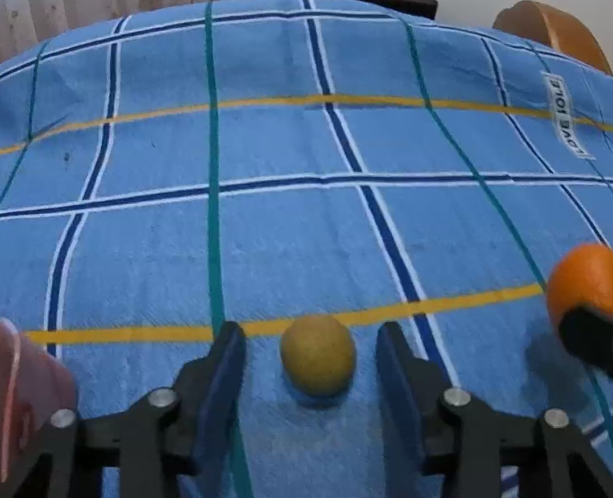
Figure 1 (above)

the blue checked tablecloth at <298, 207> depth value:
17 cm
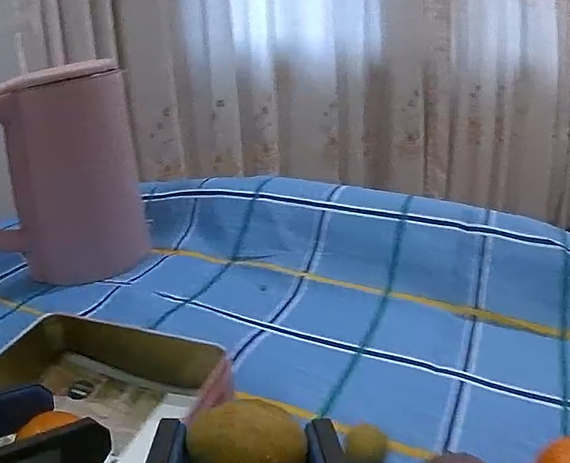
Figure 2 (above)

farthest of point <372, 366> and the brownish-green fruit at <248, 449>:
point <372, 366>
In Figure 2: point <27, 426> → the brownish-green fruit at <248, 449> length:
11 cm
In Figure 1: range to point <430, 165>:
19 cm
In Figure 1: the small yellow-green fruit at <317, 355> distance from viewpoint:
11 cm
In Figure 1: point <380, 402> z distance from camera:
11 cm
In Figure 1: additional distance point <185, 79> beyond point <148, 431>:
15 cm
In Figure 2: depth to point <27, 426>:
15 cm
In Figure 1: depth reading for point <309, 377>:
11 cm
